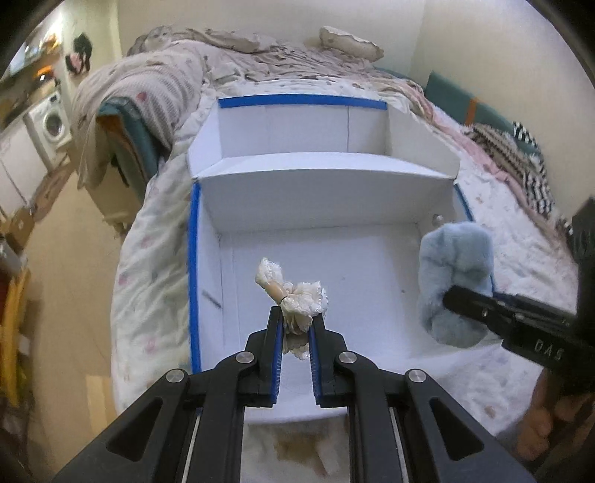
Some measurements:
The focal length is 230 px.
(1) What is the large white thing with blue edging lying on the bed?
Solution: An open box
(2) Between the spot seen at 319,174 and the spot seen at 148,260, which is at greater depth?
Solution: the spot seen at 148,260
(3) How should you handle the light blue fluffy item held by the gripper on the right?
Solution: Hold it gently but securely, since it is soft and will squash easily.
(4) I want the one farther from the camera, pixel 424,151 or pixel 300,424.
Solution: pixel 424,151
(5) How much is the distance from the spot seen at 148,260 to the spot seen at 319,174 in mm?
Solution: 277 mm
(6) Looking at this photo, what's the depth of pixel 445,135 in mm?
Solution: 731 mm
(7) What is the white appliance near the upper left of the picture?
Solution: It is a front-loading washing machine.
